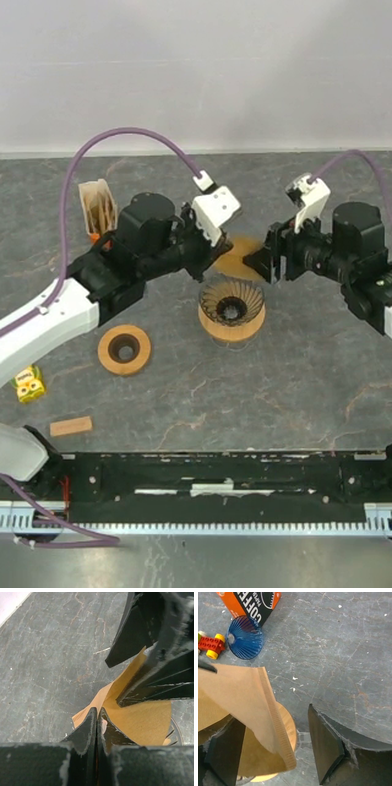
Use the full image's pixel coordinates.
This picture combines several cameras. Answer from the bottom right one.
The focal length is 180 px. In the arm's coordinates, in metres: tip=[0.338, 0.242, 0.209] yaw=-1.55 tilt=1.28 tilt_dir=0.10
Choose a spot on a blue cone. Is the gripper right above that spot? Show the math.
Blue cone: pixel (245, 637)
Where the gripper would land: (276, 709)
Offset right in the image ≈ -0.130 m
Offset up in the image ≈ 0.241 m
Image right, in the arm's axes = (cos(yaw), sin(yaw)) = (cos(-1.55), sin(-1.55)) = (0.021, -1.000)
Image up, in the arm's axes = (-sin(yaw), cos(yaw)) = (1.000, 0.021)
Move = offset right × image right + offset up × image up = -0.130 × (0.021, -1.000) + 0.241 × (1.000, 0.021) = (0.238, 0.135) m
Goal = tip + move = (0.338, 0.242) + (0.238, 0.135) = (0.576, 0.377) m
Distance to move = √(0.238² + 0.135²) = 0.274 m
Lined up (within 0.02 m)? 0.274 ≥ 0.02, so no
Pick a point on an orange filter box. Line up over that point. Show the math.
Orange filter box: pixel (249, 604)
Where the gripper would land: (276, 709)
Offset right in the image ≈ -0.094 m
Offset up in the image ≈ 0.273 m
Image right, in the arm's axes = (cos(yaw), sin(yaw)) = (cos(-1.55), sin(-1.55)) = (0.021, -1.000)
Image up, in the arm's axes = (-sin(yaw), cos(yaw)) = (1.000, 0.021)
Move = offset right × image right + offset up × image up = -0.094 × (0.021, -1.000) + 0.273 × (1.000, 0.021) = (0.271, 0.100) m
Goal = tip + move = (0.338, 0.242) + (0.271, 0.100) = (0.609, 0.342) m
Distance to move = √(0.271² + 0.100²) = 0.289 m
Already lined up (within 0.02 m)? 0.289 ≥ 0.02, so no
